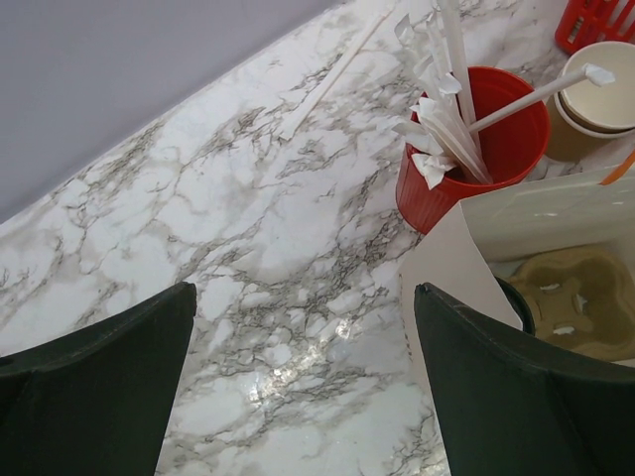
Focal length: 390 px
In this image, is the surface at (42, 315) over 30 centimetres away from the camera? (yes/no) Yes.
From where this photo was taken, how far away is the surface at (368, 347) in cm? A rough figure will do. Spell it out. Forty-two centimetres.
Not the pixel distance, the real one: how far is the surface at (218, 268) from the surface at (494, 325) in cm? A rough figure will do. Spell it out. Forty centimetres.
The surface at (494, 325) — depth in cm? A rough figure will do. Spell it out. Ten centimetres.
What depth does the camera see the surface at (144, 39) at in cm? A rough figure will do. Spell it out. Forty-three centimetres.
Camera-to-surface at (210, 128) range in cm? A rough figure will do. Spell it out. Fifty-one centimetres.
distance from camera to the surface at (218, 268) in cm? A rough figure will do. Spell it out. Forty-six centimetres.
